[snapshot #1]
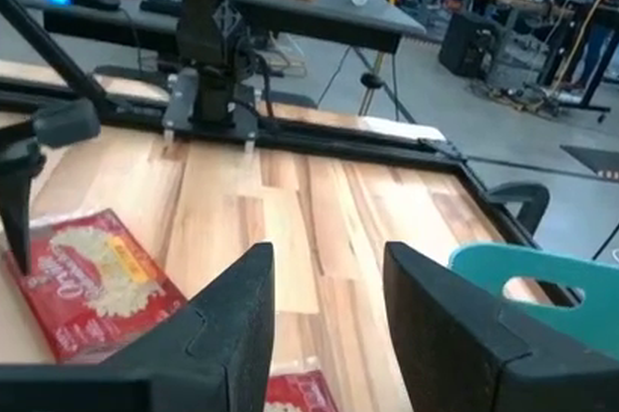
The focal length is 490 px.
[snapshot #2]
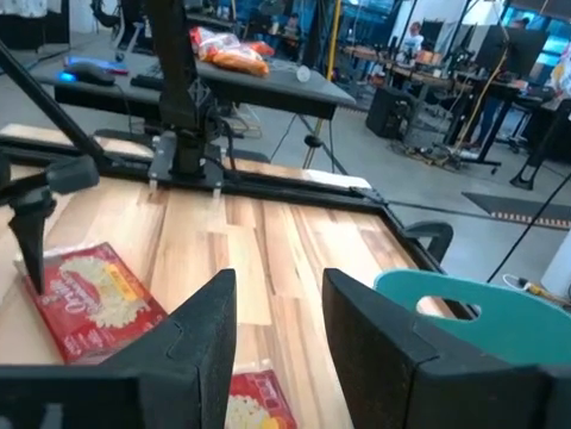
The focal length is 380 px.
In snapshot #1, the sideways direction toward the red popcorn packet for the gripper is left.
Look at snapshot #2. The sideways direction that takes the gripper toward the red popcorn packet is left.
